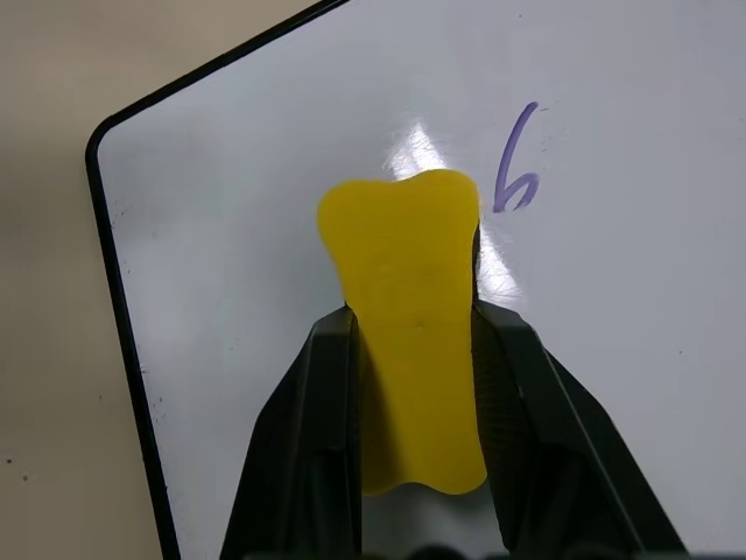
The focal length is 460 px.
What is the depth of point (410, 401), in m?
0.090
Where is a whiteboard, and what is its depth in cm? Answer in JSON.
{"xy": [620, 261], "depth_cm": 10.7}
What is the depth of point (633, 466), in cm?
6.2
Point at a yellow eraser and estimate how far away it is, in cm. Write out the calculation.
Position in the image: (398, 238)
Endpoints: (397, 182), (405, 482)
Apparent size = sqrt((405 - 397)^2 + (482 - 182)^2) = 300 px
Real size ≈ 6.1 cm
Depth = focal length * real size / apparent size = 460 * 6.1 / 300 = 9.4 cm
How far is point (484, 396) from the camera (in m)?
0.084
